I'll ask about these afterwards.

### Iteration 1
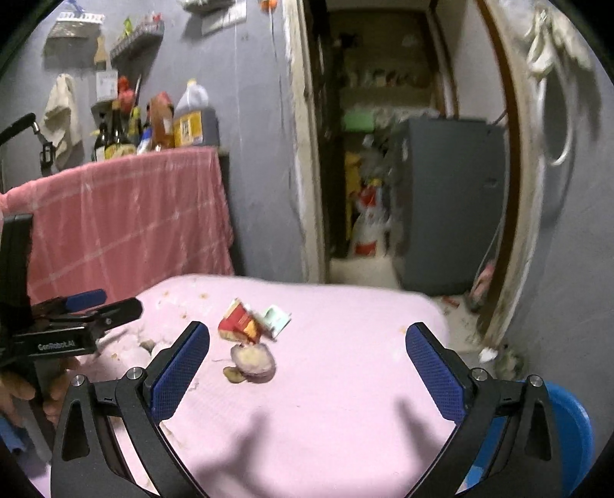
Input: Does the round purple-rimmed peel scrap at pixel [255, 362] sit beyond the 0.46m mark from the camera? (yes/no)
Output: No.
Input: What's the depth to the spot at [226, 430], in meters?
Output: 0.132m.
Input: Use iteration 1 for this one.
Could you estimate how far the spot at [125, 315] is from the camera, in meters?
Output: 0.142m.
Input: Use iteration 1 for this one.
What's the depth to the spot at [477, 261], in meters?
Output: 0.910m.

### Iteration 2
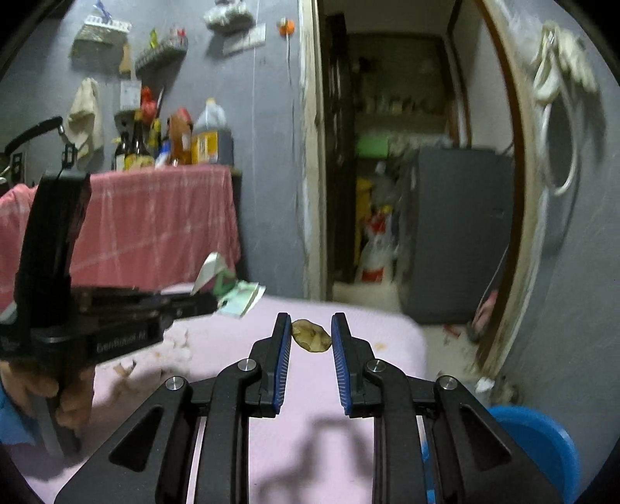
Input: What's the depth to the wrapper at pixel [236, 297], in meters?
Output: 0.190m.
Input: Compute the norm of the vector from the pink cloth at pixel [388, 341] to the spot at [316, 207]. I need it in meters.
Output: 0.502m.
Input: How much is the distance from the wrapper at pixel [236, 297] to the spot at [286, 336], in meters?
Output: 0.103m.
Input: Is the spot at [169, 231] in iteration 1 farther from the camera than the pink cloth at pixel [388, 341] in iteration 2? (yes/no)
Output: Yes.
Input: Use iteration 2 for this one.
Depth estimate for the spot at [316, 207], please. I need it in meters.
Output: 0.689m.
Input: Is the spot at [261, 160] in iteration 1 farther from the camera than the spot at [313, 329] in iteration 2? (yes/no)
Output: Yes.
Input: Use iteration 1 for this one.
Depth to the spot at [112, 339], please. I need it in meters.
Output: 0.214m.
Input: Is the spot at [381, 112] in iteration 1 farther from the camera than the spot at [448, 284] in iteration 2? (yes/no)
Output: Yes.
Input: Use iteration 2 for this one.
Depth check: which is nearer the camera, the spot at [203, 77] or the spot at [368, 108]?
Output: The spot at [203, 77].
